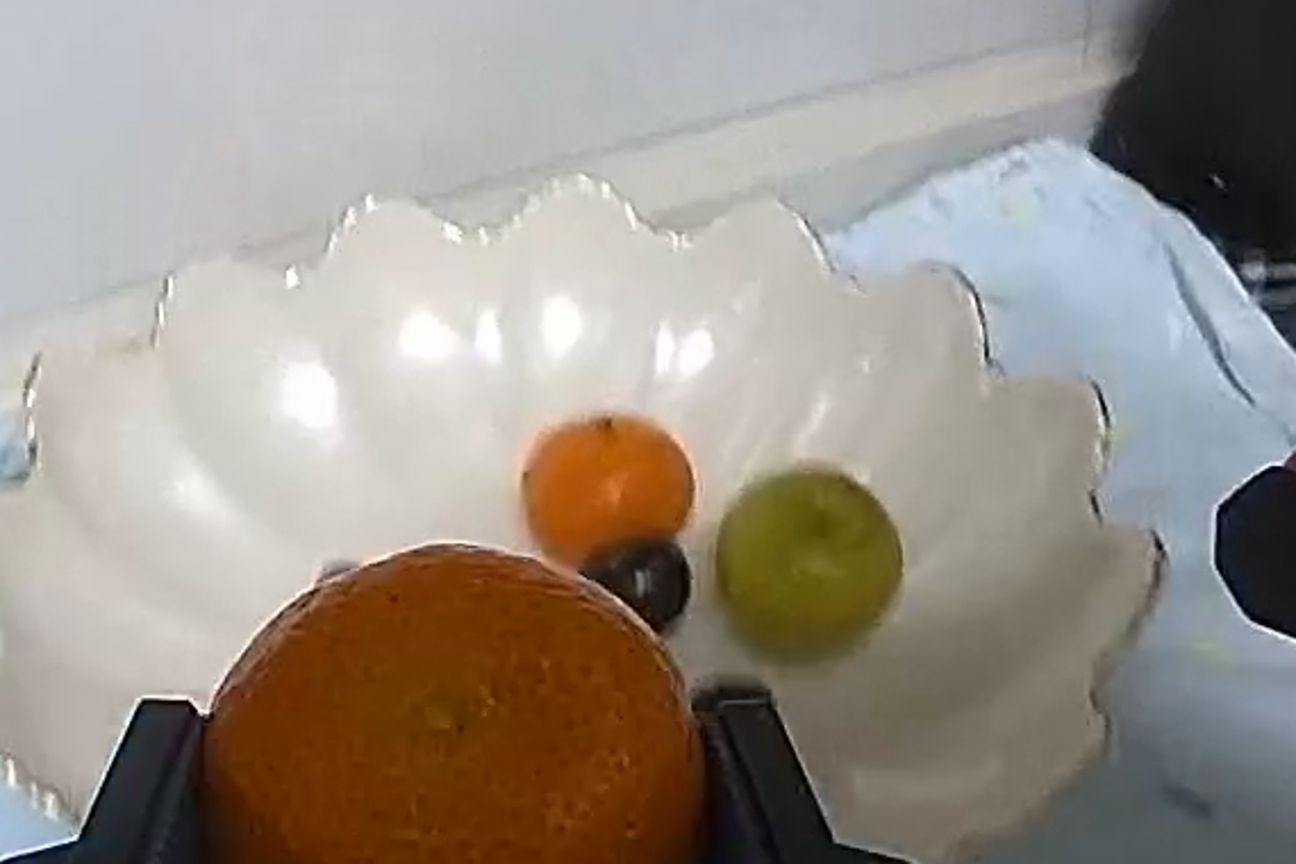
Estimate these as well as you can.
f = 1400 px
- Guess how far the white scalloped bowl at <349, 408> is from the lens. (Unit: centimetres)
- about 42.1 cm
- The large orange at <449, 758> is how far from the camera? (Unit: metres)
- about 0.101 m
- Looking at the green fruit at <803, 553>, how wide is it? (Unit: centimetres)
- about 4.6 cm
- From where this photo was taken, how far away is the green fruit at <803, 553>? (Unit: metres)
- about 0.329 m
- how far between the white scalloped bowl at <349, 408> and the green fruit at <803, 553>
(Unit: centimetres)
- about 15.2 cm
